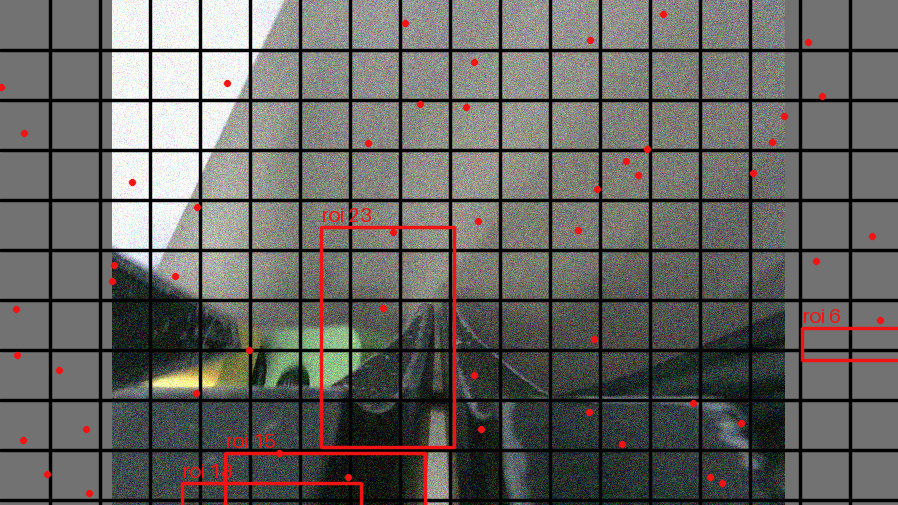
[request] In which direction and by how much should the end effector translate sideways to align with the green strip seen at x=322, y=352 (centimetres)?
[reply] Left: 3.9 centimetres.
